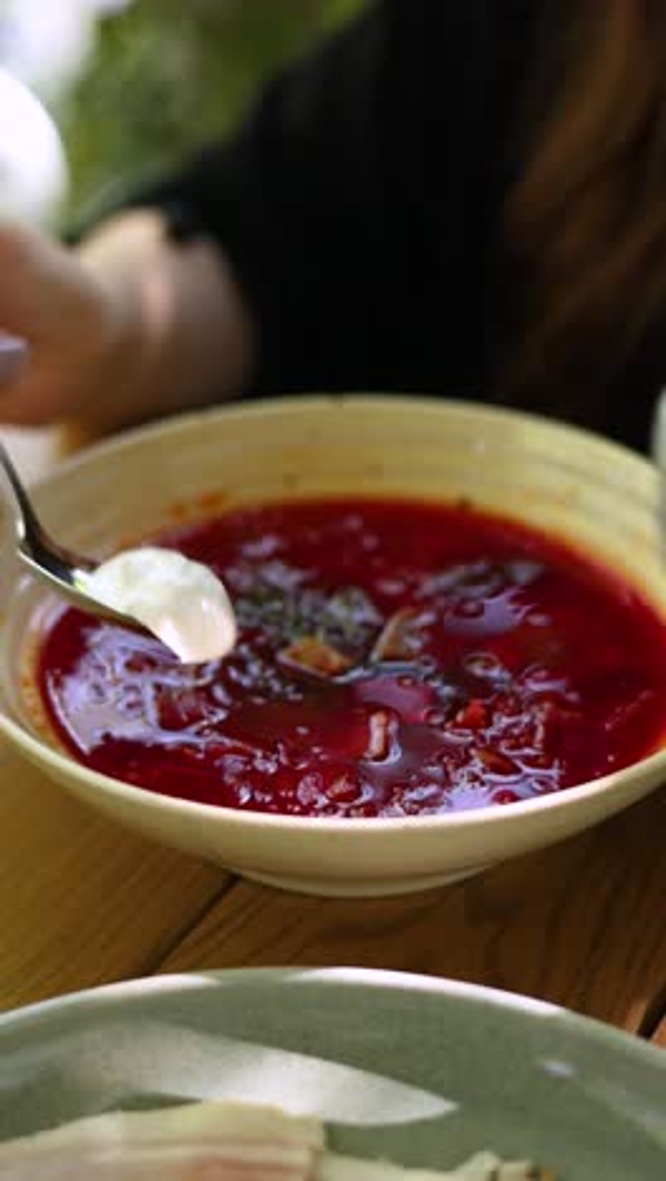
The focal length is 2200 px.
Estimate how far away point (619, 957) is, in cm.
58.5
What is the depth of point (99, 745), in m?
0.616
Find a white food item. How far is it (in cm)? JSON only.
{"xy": [170, 601], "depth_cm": 64.0}
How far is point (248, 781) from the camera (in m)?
0.599
